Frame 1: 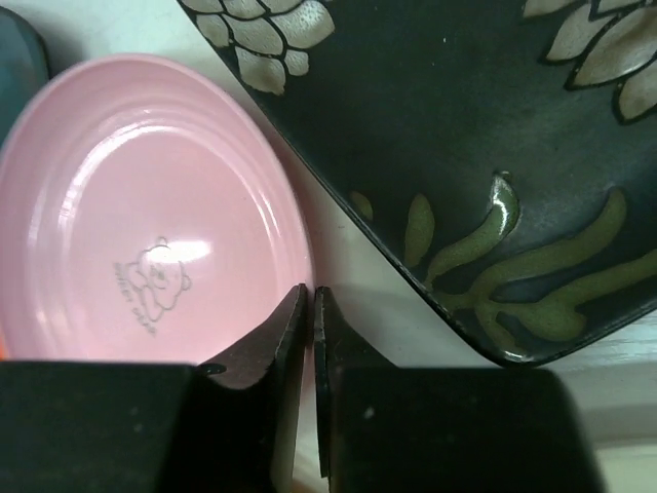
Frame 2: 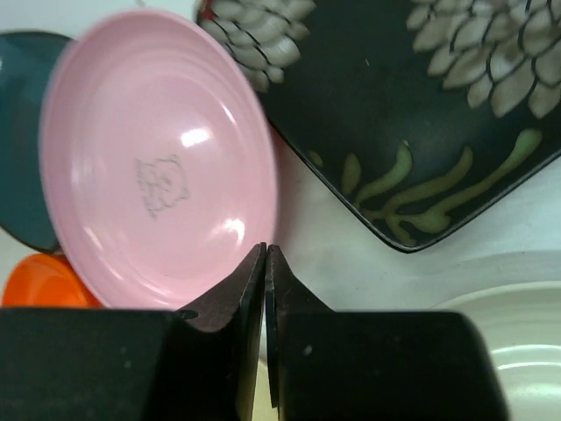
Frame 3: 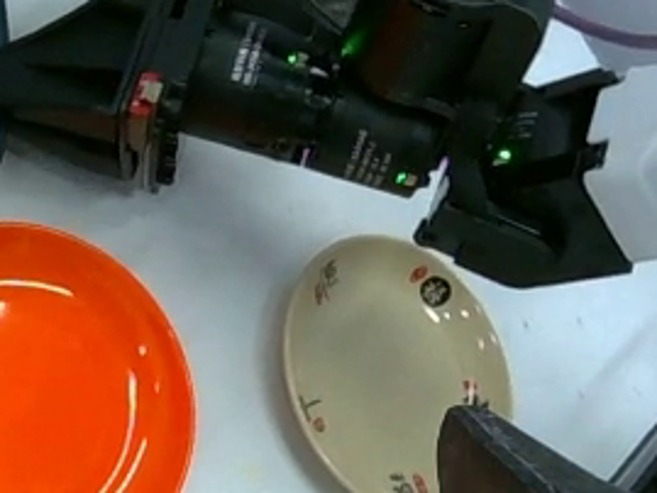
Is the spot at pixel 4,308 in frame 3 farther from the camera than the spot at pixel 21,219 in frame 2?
Yep.
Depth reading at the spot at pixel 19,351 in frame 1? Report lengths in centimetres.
21.4
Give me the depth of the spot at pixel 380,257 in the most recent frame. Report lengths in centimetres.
53.0
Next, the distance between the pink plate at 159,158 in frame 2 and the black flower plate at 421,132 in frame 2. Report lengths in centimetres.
16.5
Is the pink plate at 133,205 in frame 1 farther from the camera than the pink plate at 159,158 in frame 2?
Nope.
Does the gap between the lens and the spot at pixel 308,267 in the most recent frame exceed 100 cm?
Nope.
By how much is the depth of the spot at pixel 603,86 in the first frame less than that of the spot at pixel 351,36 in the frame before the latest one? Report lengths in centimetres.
7.5
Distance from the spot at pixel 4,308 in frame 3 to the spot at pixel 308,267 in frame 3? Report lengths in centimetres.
16.1
